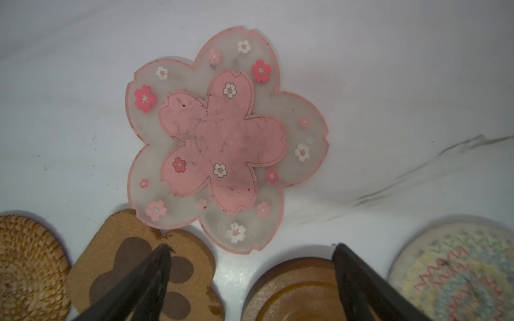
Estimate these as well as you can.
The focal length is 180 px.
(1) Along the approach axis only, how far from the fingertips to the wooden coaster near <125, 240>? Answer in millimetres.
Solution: Still 35 millimetres.
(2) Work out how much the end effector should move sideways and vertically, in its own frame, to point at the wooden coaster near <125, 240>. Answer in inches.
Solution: It's 3.7 inches to the left and 1.3 inches down in the gripper's frame.
